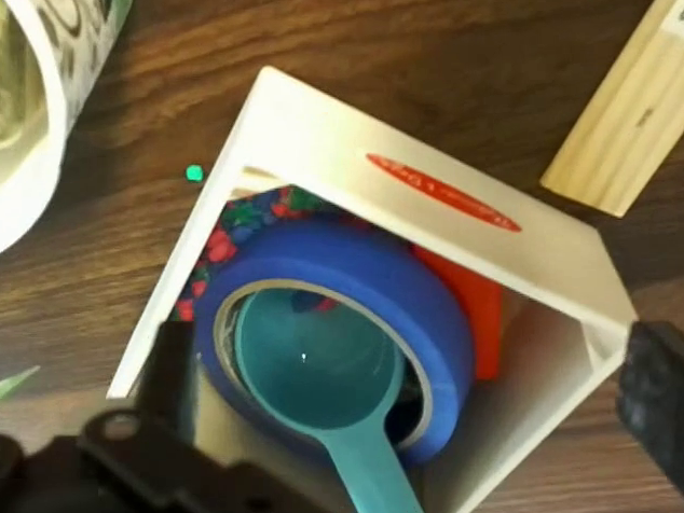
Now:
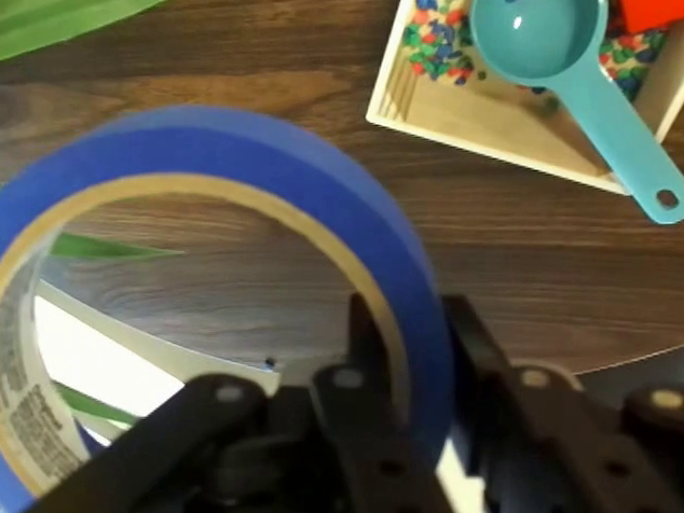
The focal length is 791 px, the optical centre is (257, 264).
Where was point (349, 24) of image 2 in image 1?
hidden
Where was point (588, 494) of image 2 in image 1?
on the gripper
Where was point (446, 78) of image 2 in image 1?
hidden
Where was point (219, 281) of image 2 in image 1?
out of view
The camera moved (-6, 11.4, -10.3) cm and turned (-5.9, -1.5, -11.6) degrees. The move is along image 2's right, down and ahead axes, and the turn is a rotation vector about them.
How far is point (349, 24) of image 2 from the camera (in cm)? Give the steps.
Match in image 1: hidden, so can't triangulate
Depth by eye: about 42.4 cm
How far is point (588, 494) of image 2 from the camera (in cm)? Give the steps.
Match in image 1: it moves with the camera, so can't triangulate
Depth by eye: about 9.4 cm
